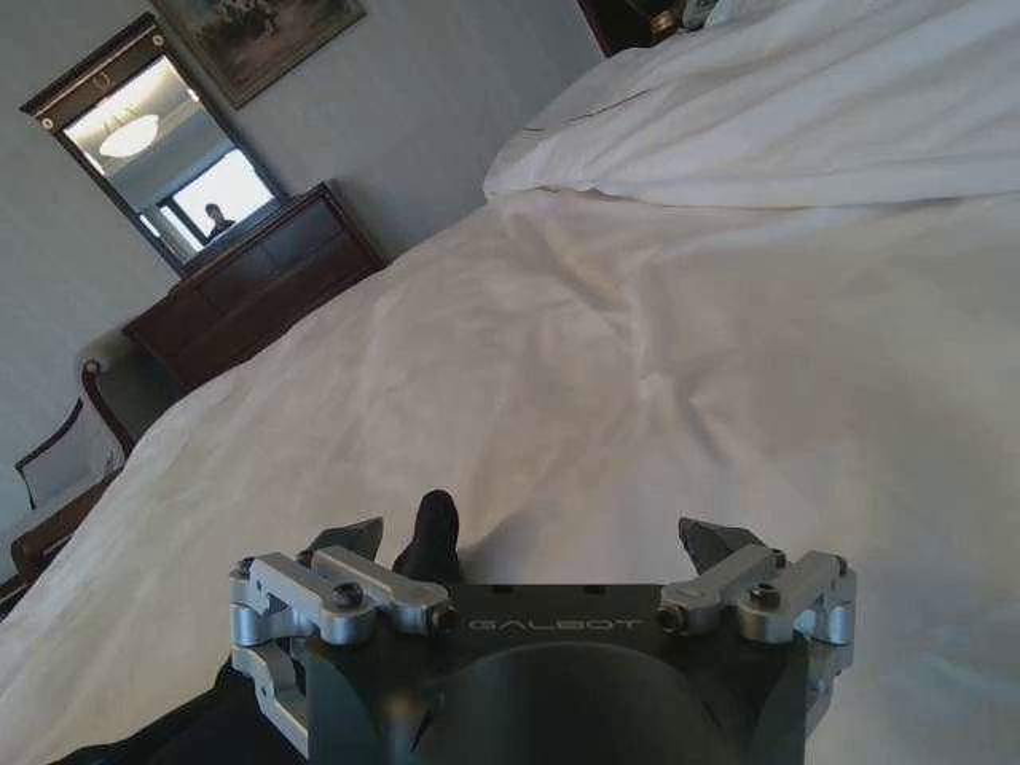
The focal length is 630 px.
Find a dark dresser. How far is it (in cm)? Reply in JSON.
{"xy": [303, 255], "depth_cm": 290.8}
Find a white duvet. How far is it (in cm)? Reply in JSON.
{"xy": [603, 367], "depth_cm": 47.2}
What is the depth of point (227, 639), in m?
0.459
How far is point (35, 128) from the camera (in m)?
2.935
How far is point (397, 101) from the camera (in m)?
3.178
